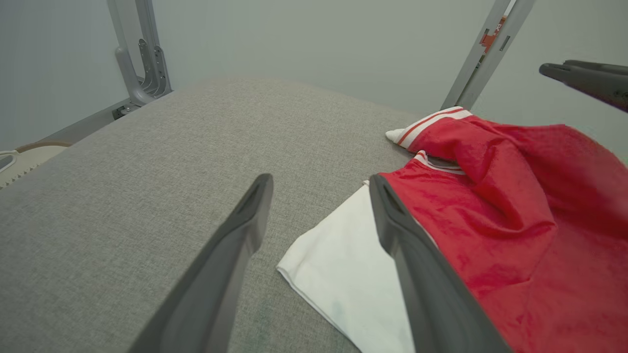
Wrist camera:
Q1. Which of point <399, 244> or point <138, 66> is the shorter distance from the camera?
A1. point <399, 244>

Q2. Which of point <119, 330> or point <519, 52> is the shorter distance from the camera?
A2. point <119, 330>

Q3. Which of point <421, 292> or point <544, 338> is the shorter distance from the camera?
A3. point <421, 292>

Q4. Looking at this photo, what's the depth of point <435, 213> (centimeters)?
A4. 21.8

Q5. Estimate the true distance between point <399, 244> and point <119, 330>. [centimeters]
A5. 17.8

